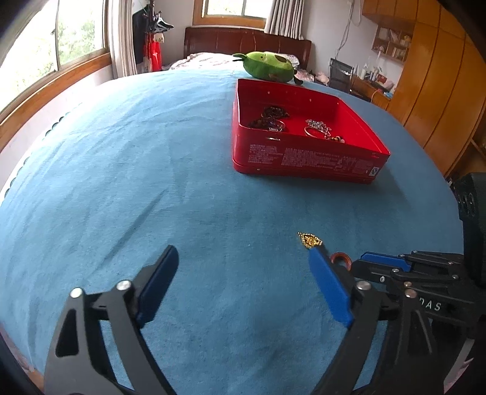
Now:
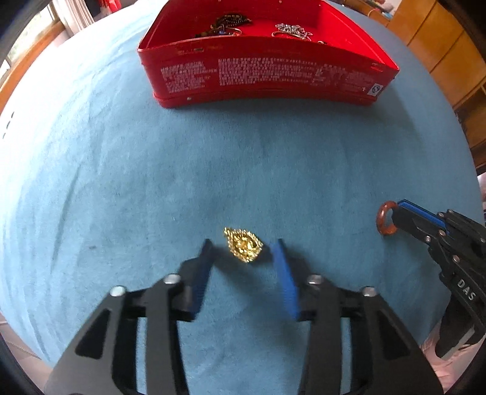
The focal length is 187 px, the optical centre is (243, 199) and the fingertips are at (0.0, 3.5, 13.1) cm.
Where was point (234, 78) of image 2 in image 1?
[291, 161]
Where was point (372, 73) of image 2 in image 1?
[372, 159]
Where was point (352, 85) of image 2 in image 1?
[359, 169]
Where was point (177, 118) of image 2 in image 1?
[249, 180]
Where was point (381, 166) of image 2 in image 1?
[379, 222]
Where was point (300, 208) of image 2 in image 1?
[329, 245]
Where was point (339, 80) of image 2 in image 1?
[351, 166]
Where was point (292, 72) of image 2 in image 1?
[325, 161]
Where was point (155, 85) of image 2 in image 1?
[239, 153]
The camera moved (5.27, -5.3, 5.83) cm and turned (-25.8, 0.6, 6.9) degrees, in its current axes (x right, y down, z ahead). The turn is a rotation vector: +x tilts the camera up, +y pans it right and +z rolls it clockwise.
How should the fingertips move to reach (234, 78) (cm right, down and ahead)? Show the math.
In image 1: (291, 161)
Lens distortion: too large to triangulate
Depth ≈ 12.3 cm
Right of the camera ≈ -0.7 cm
Down from the camera ≈ -9.4 cm
Offset = (right, down, depth) − fingertips = (-0.7, -9.4, 12.3) − (0.0, 3.5, 13.1) = (-0.7, -12.9, -0.8) cm
Between the fingers? no
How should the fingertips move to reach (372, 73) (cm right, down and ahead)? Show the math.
In image 1: (372, 159)
Lens distortion: too large to triangulate
Depth ≈ 11.1 cm
Right of the camera ≈ 12.0 cm
Down from the camera ≈ -11.7 cm
Offset = (right, down, depth) − fingertips = (12.0, -11.7, 11.1) − (0.0, 3.5, 13.1) = (12.0, -15.2, -2.0) cm
Between the fingers? no
